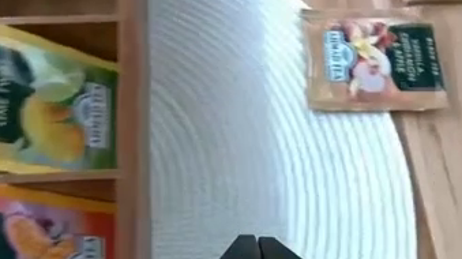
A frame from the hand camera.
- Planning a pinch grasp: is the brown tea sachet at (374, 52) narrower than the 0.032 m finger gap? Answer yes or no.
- no
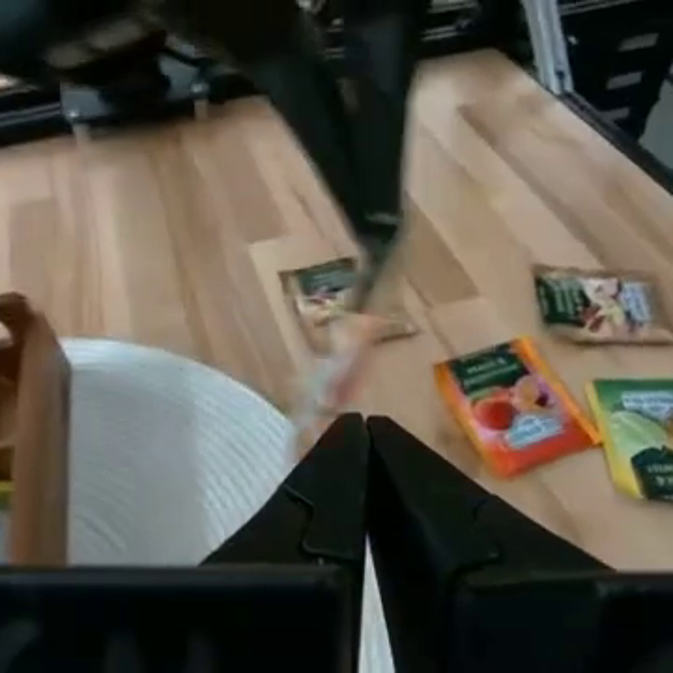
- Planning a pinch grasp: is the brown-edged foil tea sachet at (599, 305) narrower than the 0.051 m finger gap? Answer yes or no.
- no
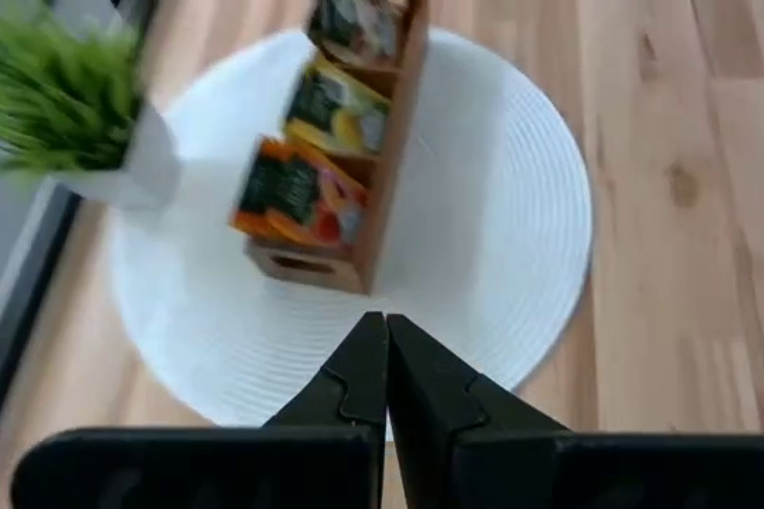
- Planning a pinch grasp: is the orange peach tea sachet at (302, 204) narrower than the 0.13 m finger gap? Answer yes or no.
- yes
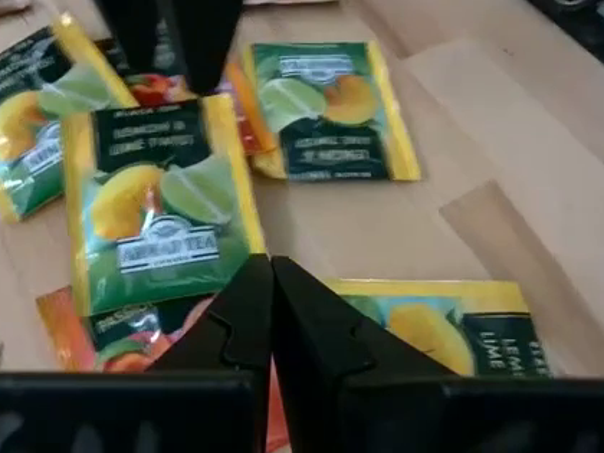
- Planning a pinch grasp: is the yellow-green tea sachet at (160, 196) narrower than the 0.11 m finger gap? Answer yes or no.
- yes
